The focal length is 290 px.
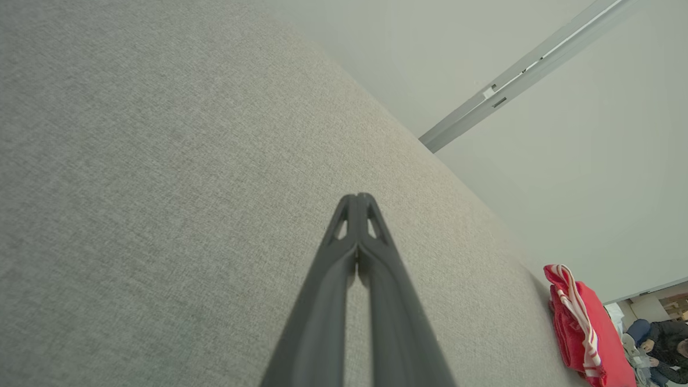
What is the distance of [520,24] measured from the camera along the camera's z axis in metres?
0.60

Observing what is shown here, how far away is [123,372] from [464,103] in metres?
0.81

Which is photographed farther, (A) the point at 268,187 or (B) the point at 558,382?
(B) the point at 558,382

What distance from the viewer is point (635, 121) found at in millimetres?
677

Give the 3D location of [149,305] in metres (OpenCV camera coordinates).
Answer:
(-0.097, 0.056, 0.140)

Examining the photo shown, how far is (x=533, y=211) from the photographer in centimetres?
91.7

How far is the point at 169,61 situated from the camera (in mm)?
212

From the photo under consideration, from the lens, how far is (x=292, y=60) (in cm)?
33.4

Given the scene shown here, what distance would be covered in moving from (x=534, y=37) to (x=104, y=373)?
845mm

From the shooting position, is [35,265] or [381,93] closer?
[35,265]

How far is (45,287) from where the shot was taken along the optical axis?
0.389 feet

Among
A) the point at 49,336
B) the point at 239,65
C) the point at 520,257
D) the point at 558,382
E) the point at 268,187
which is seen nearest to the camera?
the point at 49,336

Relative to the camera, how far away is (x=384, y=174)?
1.072 ft

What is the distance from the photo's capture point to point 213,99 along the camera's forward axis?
0.22m

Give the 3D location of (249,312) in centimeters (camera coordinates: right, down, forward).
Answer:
(-5.6, 7.0, 16.7)

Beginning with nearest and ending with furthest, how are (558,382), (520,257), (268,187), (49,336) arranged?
(49,336), (268,187), (558,382), (520,257)

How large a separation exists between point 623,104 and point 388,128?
67.3 cm

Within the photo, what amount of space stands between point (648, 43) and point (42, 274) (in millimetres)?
980

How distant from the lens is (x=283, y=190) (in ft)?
0.72

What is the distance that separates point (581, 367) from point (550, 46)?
0.64m

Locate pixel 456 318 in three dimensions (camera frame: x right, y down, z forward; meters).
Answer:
(0.112, 0.125, 0.282)

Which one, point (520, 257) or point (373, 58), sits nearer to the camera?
point (520, 257)

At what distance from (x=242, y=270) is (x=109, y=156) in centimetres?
9.9
